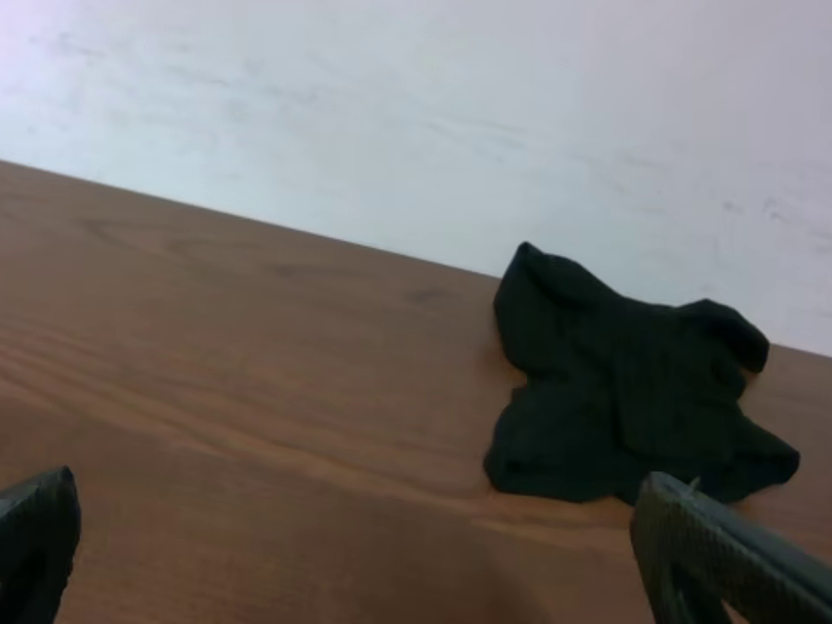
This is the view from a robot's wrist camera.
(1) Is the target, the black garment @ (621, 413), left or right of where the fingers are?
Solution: right
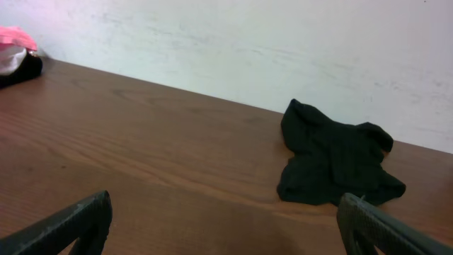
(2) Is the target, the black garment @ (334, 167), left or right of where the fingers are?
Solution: right
